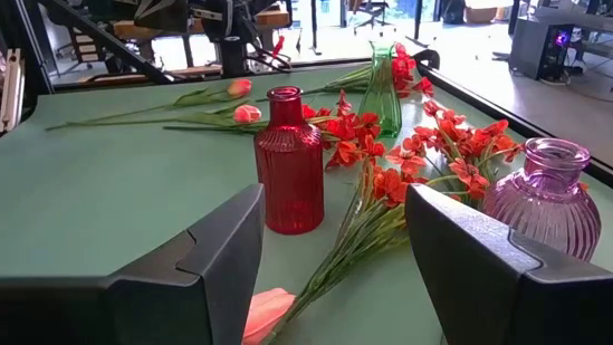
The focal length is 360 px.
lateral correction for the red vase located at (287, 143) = Left.
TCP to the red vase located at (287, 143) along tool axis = 7 in.
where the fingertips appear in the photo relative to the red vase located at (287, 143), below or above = Below.
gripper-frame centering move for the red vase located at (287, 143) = Left: 1 in, down: 2 in.
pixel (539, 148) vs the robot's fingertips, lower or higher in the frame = Higher.
